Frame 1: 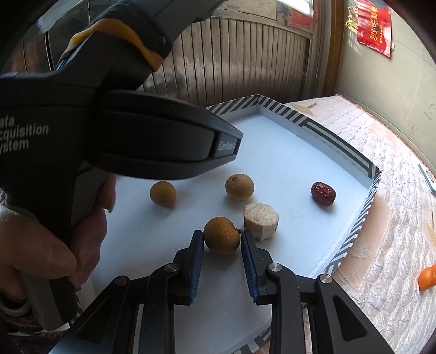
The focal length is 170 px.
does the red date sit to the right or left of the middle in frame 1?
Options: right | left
right
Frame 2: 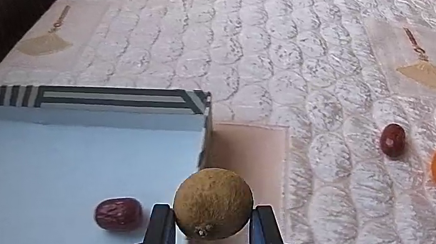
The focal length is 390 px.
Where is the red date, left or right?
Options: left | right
left
